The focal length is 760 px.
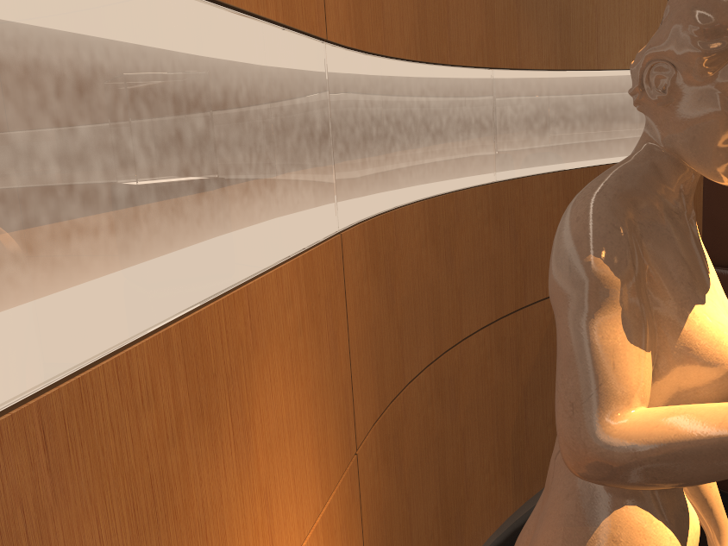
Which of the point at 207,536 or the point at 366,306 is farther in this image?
the point at 366,306

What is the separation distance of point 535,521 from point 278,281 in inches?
21.7

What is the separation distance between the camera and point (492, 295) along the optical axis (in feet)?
9.33

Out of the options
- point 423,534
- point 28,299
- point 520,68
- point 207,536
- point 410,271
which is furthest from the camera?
point 520,68

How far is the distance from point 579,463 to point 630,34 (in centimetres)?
300

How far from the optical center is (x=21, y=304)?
26.2 inches

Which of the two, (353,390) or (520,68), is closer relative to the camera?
(353,390)

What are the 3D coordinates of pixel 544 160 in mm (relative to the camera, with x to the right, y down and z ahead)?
(728, -455, 3113)

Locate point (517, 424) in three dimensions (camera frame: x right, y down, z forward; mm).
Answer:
(620, 613, 3088)

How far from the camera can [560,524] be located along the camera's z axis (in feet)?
3.17

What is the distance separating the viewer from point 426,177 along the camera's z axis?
2351 millimetres

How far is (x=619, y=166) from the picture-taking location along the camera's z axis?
0.98m

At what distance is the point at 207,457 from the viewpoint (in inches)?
39.6

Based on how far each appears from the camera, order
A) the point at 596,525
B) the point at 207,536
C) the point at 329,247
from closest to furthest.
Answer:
1. the point at 596,525
2. the point at 207,536
3. the point at 329,247

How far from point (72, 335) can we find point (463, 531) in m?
2.25

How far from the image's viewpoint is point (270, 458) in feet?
4.03

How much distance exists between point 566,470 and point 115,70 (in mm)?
734

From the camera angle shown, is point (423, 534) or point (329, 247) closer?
point (329, 247)

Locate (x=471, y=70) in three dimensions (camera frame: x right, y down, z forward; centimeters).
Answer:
(36, -69, 263)

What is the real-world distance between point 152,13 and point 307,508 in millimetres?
911

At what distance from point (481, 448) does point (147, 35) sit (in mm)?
2258

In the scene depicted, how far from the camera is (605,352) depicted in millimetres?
871

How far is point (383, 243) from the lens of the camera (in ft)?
6.62
